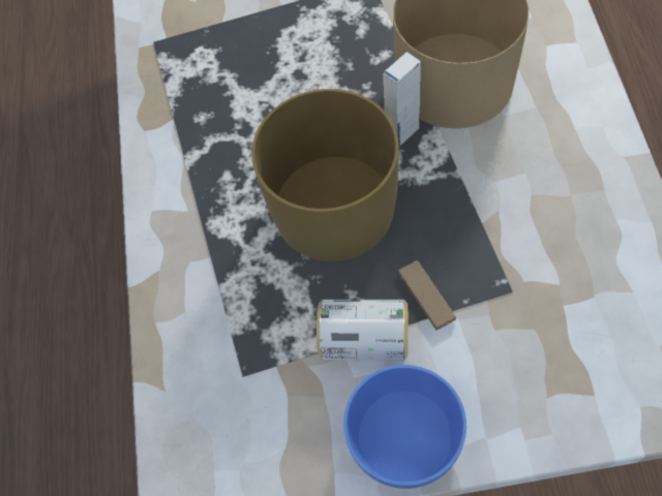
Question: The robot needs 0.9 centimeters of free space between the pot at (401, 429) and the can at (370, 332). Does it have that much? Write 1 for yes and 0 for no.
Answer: 1

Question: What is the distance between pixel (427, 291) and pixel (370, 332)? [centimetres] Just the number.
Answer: 12.1

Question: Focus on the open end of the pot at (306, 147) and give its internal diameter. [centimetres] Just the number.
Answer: 17.5

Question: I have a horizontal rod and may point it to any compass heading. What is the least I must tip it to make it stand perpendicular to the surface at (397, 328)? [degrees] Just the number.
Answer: 72

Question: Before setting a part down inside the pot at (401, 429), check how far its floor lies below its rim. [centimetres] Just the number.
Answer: 5.5

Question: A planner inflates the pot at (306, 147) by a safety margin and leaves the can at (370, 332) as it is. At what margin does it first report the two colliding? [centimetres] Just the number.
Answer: 7.2

